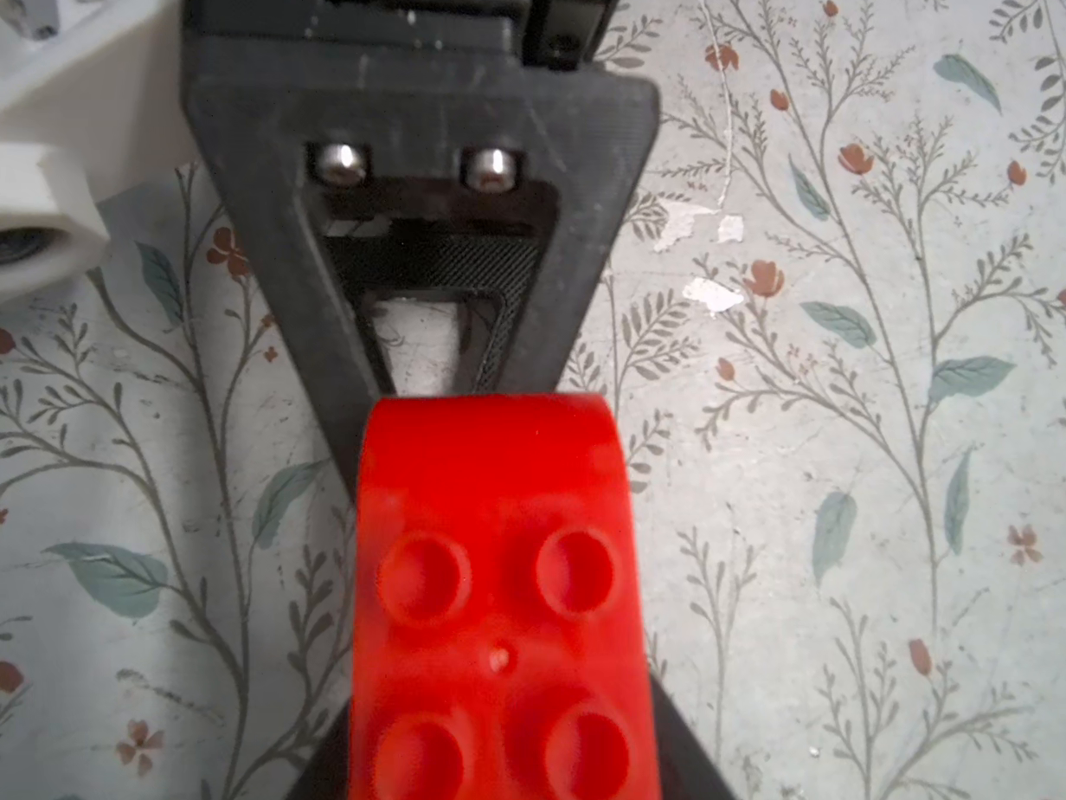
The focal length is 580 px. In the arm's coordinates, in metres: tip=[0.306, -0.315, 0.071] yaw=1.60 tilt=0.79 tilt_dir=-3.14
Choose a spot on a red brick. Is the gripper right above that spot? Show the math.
Red brick: at (497, 614)
Spot straight below the gripper: (503, 695)
Gap right in the picture ≈ -0.002 m
Gap up in the picture ≈ 0.014 m
Picture right, in the arm's axes = (cos(yaw), sin(yaw)) = (cos(1.60), sin(1.60)) = (-0.029, 1.000)
Picture up, in the arm's axes = (-sin(yaw), cos(yaw)) = (-1.000, -0.029)
Move = gap right × picture right + gap up × picture up = -0.002 × (-0.029, 1.000) + 0.014 × (-1.000, -0.029) = (-0.014, -0.002) m
Goal = tip + move = (0.306, -0.315) + (-0.014, -0.002) = (0.292, -0.317) m
Length of the move = √((-0.014)² + (-0.002)²) = 0.014 m
Lined up (within 0.02 m)? 0.014 < 0.02, so yes
